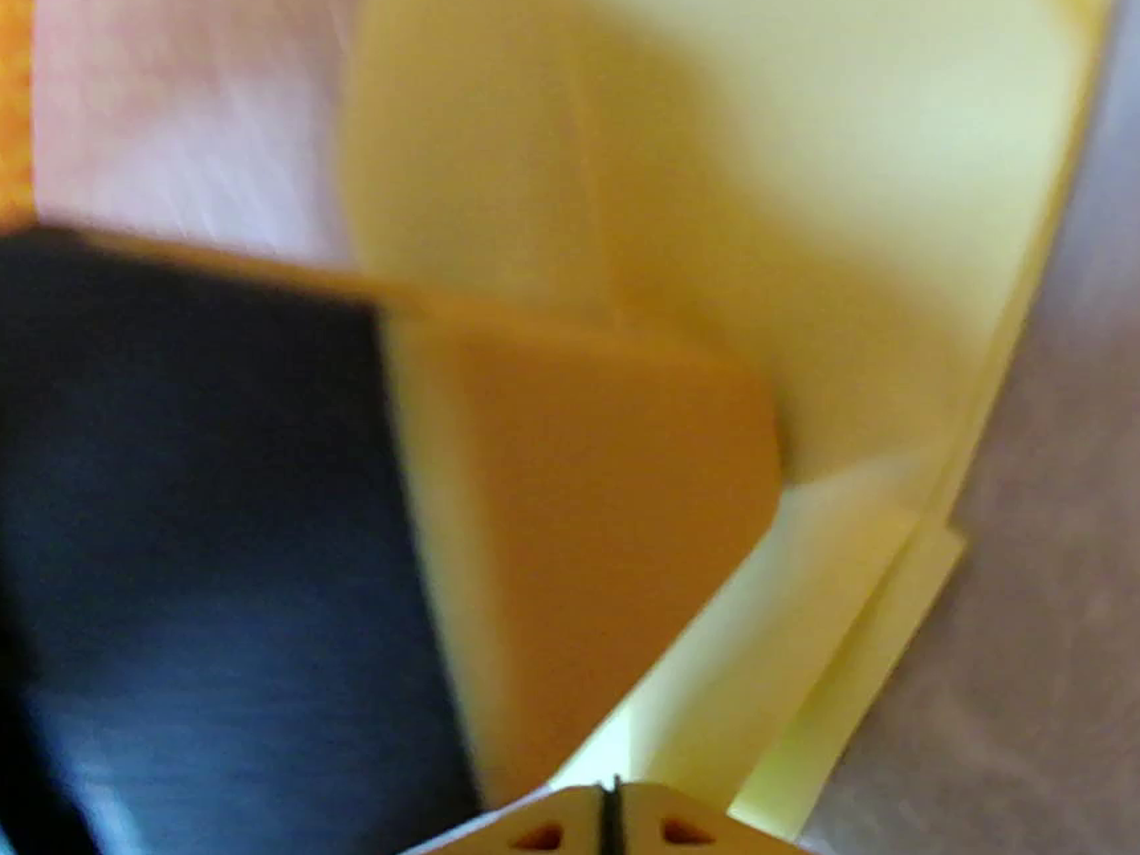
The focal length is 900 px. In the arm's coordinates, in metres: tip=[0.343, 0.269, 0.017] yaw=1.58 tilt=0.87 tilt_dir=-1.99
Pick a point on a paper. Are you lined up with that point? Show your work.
Paper: pixel (794, 84)
Going straight down, the gripper lands at: (679, 747)
Error right in the image ≈ 0.014 m
Error up in the image ≈ 0.073 m
Image right, in the arm's axes = (cos(yaw), sin(yaw)) = (cos(1.58), sin(1.58)) = (-0.009, 1.000)
Image up, in the arm's axes = (-sin(yaw), cos(yaw)) = (-1.000, -0.009)
Move = error right * image right + error up * image up = 0.014 * (-0.009, 1.000) + 0.073 * (-1.000, -0.009) = (-0.073, 0.013) m
New position = tip + move = (0.343, 0.269) + (-0.073, 0.013) = (0.270, 0.282) m
Distance to move = sqrt((-0.073)^2 + 0.013^2) = 0.074 m
Lined up (within 0.02 m)? 0.074 >= 0.02, so no
